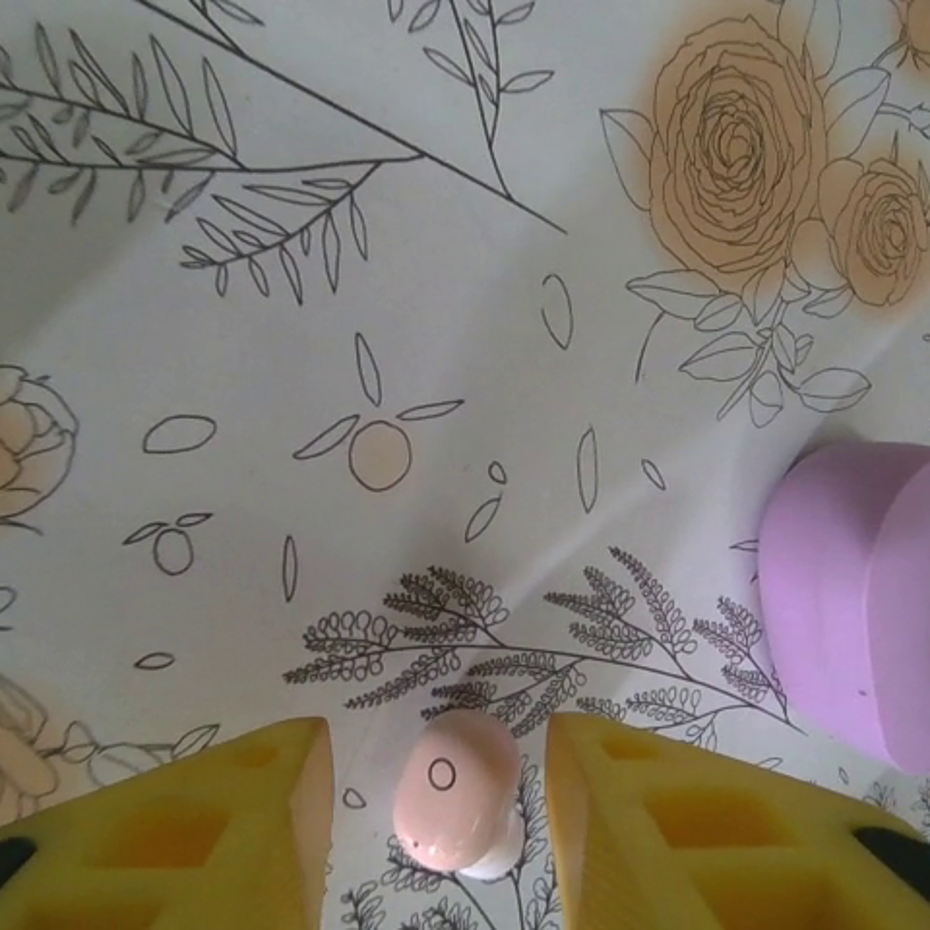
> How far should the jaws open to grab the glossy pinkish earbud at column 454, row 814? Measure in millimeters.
Around 16 millimeters, I'd say.
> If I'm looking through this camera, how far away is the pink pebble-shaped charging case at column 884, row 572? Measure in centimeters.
The camera is 11.5 centimeters from the pink pebble-shaped charging case at column 884, row 572.
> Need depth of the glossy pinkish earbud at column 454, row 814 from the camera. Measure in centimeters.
It's 9.8 centimeters away.
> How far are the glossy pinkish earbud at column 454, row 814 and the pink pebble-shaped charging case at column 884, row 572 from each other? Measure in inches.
approx 2.9 inches
